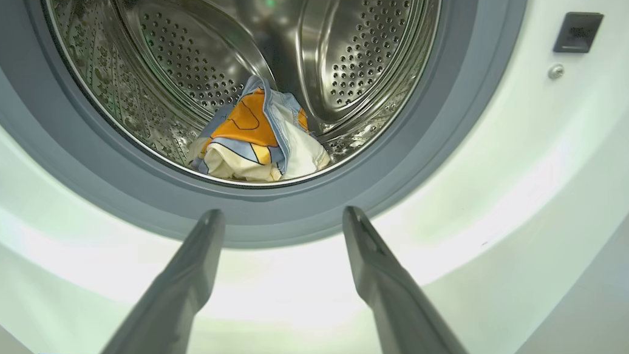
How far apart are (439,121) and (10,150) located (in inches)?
10.94

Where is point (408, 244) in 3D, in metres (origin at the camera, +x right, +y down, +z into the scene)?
(0.075, 0.054, 0.246)

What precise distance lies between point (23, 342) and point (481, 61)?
1.567 ft

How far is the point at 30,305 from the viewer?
24.3cm

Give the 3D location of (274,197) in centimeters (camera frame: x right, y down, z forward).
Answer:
(-3.5, 1.8, 25.9)

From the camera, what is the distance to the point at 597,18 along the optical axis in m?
0.155

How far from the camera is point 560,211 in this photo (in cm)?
21.2

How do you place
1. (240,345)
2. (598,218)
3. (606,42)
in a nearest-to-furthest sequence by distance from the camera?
1. (606,42)
2. (598,218)
3. (240,345)

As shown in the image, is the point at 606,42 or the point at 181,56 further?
the point at 181,56

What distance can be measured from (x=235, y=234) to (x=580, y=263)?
0.918 feet

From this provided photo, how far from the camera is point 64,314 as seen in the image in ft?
0.835

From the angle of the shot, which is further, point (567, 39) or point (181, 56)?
point (181, 56)

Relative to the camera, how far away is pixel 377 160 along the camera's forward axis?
0.226 m

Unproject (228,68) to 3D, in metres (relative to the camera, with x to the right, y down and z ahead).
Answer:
(-0.145, -0.183, 0.488)

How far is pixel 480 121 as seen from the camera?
19.0 centimetres

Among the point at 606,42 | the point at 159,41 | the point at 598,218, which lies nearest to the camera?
the point at 606,42

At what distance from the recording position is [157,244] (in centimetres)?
23.6

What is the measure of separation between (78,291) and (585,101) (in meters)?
0.390

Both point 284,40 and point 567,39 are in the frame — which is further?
point 284,40

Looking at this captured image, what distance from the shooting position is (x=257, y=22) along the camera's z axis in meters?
0.447

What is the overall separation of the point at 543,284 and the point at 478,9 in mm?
237

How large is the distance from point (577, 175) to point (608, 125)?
35mm

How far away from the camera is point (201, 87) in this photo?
1.645 feet
